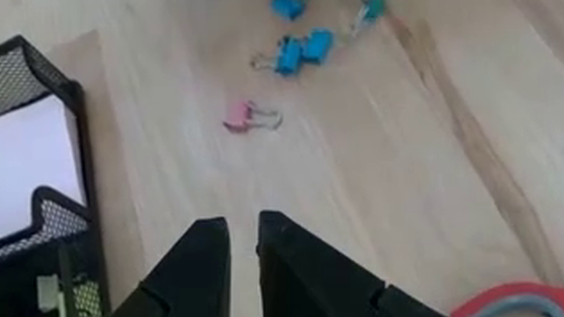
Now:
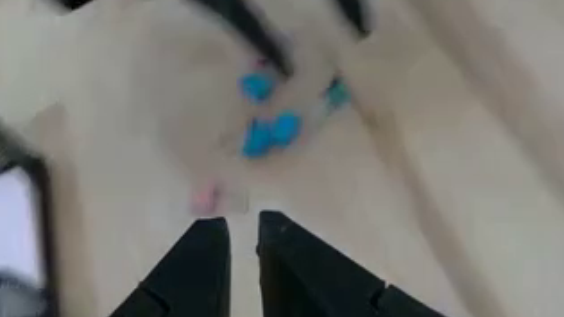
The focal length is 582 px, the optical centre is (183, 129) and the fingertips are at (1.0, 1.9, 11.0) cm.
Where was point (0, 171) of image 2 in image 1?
[38, 97]
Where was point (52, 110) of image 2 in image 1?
[88, 36]
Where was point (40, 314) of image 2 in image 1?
[83, 228]
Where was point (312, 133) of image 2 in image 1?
[346, 47]
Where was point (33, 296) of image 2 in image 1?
[75, 212]
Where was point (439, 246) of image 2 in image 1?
[473, 152]
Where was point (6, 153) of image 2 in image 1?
[41, 80]
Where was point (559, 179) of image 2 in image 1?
out of view
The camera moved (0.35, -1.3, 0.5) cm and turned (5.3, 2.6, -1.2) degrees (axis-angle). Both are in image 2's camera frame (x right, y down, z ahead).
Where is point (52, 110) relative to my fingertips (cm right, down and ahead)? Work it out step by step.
Same point in image 1: (88, 36)
Lens distortion: small
Without the rotation = (88, 36) rotated by (-5.3, -2.6, 1.2) degrees = (63, 88)
Shift in y = 88 - 110 = -22 px
Pixels from centre = 88 - 129 = -41 px
Depth = (focal length × move down - pixels from centre × move ahead) / shift = (582 × (-1.3) - (-41) × 0.5) / (-22) = (-756.6 - (-20.5)) / (-22) = -736.1 / (-22) = 33.5 cm
Right of the camera = (x - centre x) × depth / focal length = (52 - 183) × 33.5 / 582 = -7.5 cm
Down from the camera = (y - centre y) × depth / focal length = (110 - 129) × 33.5 / 582 = -1.1 cm
Offset = (right, down, depth) - fingertips = (-7.5, -1.1, 33.5) - (1.0, 1.9, 11.0) = (-8.5, -3.0, 22.5) cm
Between the fingers? no
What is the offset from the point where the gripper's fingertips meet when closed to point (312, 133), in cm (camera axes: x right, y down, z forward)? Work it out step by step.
Same point in image 1: (346, 47)
Lens distortion: small
Without the rotation = (346, 47) rotated by (-5.3, -2.6, 1.2) degrees = (318, 105)
Shift in y = 105 - 133 = -28 px
Pixels from centre = 105 - 129 = -24 px
Depth = (focal length × move down - pixels from centre × move ahead) / shift = (582 × (-1.3) - (-24) × 0.5) / (-28) = (-756.6 - (-12)) / (-28) = -744.6 / (-28) = 26.6 cm
Right of the camera = (x - centre x) × depth / focal length = (312 - 183) × 26.6 / 582 = 5.9 cm
Down from the camera = (y - centre y) × depth / focal length = (133 - 129) × 26.6 / 582 = 0.2 cm
Offset = (right, down, depth) - fingertips = (5.9, 0.2, 26.6) - (1.0, 1.9, 11.0) = (4.9, -1.7, 15.6) cm
Between the fingers? no
